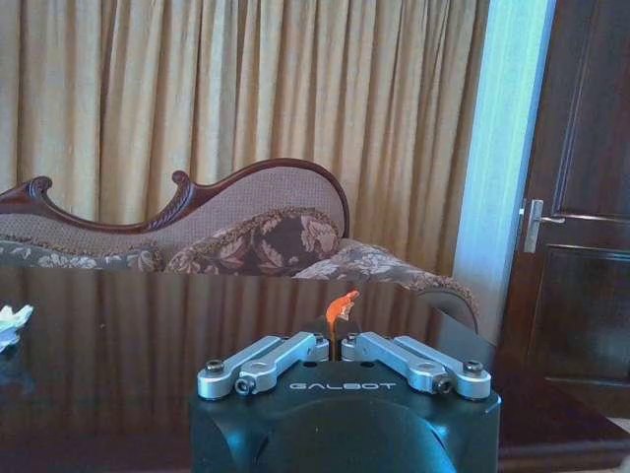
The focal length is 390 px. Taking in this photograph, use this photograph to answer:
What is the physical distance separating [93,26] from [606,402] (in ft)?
10.497

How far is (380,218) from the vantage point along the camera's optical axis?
8.564 feet

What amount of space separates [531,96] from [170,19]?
189.9cm

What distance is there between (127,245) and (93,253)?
0.130 metres

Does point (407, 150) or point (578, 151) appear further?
point (407, 150)

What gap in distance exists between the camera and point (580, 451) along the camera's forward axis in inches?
11.25

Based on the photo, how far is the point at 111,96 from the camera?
2.093m

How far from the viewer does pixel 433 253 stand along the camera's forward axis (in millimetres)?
2699

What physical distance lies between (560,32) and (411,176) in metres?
1.095

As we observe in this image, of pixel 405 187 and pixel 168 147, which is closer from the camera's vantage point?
pixel 168 147

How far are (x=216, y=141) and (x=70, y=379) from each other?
6.699 feet

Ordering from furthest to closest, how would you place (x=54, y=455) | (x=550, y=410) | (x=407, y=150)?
(x=407, y=150) > (x=550, y=410) > (x=54, y=455)

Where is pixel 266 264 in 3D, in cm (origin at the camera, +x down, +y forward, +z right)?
(10.5, 156.0, -18.4)

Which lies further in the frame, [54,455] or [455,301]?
[455,301]

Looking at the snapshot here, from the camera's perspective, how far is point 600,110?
165.5 centimetres

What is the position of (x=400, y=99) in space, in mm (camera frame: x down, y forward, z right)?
(-913, 2516, 578)

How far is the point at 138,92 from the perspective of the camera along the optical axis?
83.82 inches

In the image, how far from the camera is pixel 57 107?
2051mm

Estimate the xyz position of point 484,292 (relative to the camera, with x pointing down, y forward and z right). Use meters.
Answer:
(0.276, 1.974, 0.889)

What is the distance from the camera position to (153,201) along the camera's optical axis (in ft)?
7.344

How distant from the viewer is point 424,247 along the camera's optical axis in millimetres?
2700

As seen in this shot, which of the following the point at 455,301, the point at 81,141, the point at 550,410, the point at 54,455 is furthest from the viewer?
the point at 81,141

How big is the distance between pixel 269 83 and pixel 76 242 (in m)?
1.370
